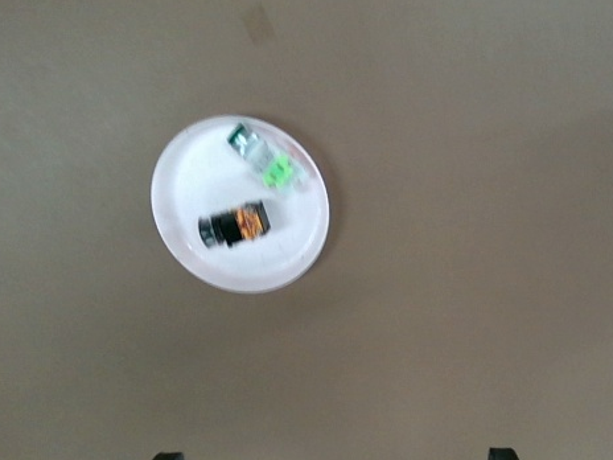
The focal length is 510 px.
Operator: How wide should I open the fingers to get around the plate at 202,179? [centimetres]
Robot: Around 18.8 cm, I'd say.
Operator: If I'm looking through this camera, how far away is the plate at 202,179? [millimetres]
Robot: Somewhere near 534 mm.
